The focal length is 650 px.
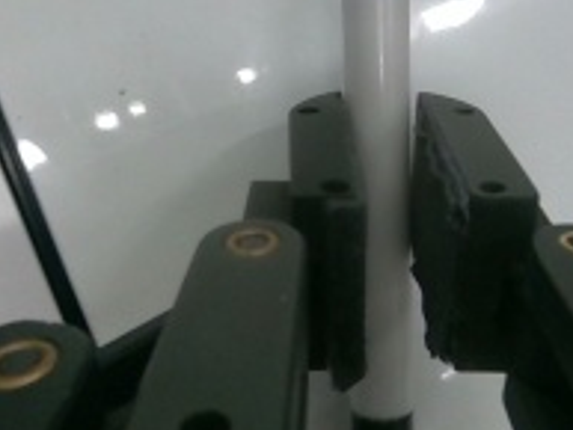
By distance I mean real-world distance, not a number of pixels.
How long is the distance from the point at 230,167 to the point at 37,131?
0.031m

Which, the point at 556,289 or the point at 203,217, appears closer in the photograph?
the point at 556,289

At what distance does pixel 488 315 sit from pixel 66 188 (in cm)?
6.8

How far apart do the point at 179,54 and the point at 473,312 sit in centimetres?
6.3

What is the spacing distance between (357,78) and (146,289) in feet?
0.159

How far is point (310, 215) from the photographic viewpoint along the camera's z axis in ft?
0.271

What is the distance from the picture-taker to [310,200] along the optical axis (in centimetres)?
8.2

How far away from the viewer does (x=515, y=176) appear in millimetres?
82

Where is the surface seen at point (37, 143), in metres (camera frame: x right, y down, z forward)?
(-0.039, -0.011, 0.105)

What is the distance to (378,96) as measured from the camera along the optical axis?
0.099 m

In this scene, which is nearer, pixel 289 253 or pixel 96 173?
pixel 289 253

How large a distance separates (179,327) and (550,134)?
0.092 meters

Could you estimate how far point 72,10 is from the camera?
0.104 m

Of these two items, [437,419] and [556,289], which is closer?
[556,289]

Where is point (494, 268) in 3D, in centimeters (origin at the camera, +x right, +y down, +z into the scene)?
(2.7, 0.7, 8.2)

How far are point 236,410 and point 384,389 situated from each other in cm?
5.5

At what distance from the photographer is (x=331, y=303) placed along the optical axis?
0.084 meters

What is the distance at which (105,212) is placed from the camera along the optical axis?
0.107 meters

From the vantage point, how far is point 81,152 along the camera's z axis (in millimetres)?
106

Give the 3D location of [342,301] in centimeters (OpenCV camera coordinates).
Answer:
(0.7, 1.1, 8.4)

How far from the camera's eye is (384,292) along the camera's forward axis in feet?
0.339
